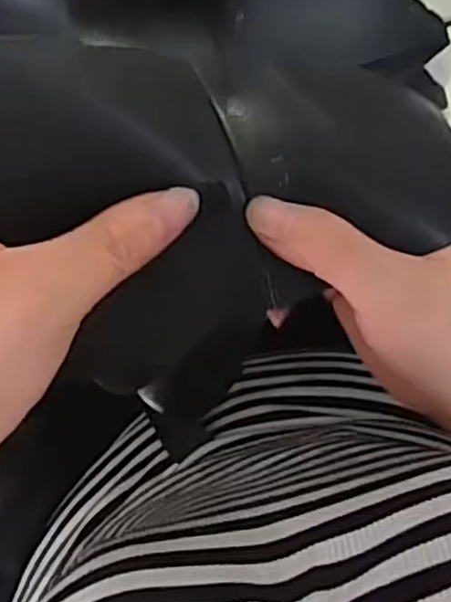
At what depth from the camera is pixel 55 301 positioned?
0.209 meters

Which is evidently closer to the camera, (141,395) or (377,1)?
(377,1)

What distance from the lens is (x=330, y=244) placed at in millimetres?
227

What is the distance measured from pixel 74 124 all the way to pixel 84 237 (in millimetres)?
44

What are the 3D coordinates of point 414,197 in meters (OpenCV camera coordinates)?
(0.069, -0.038, 0.248)

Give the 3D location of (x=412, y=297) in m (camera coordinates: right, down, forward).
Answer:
(0.062, -0.002, 0.230)

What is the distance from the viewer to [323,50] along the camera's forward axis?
28.2 cm

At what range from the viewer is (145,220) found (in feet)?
0.717

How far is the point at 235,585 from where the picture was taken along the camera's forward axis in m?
0.217

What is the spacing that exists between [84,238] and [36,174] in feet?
0.114

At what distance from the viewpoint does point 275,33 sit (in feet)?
0.938

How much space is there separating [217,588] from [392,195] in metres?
0.140

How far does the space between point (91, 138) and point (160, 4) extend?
93 mm

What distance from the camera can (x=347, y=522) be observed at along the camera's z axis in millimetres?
228

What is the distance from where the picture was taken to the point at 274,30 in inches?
11.28

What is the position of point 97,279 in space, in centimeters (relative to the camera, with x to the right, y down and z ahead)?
(-3.8, -0.7, 21.4)

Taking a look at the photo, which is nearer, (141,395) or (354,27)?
(354,27)

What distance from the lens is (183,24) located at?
0.928 feet

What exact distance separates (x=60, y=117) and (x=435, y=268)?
5.28 inches

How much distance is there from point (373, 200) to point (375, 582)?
0.405ft
